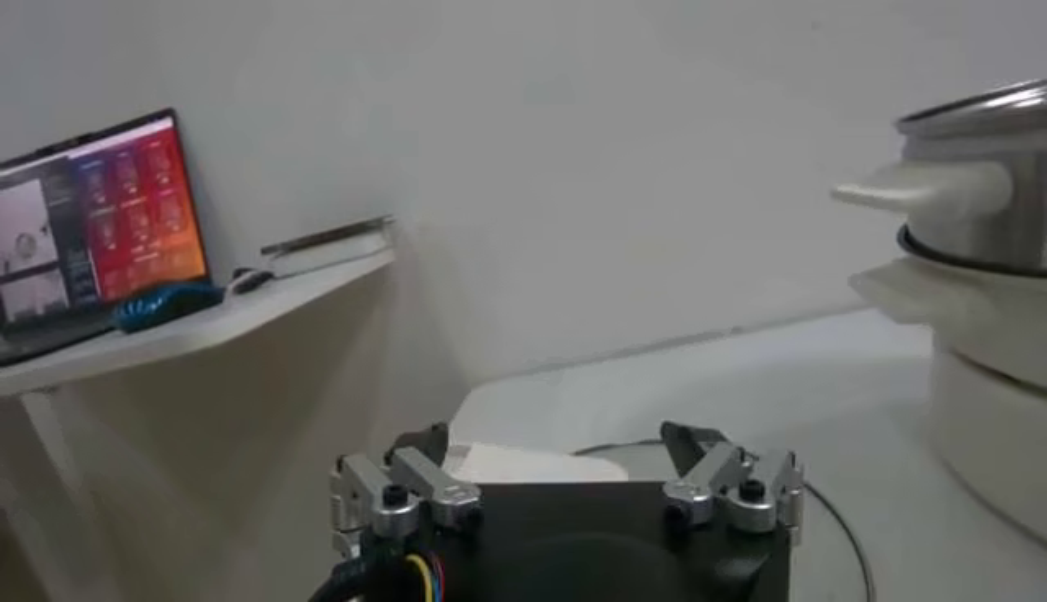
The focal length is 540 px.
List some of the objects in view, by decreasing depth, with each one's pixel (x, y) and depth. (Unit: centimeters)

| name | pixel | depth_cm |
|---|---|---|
| laptop | [92, 221] | 75.1 |
| white book | [328, 254] | 65.1 |
| blue computer mouse | [157, 305] | 48.5 |
| white electric steamer pot | [969, 184] | 23.3 |

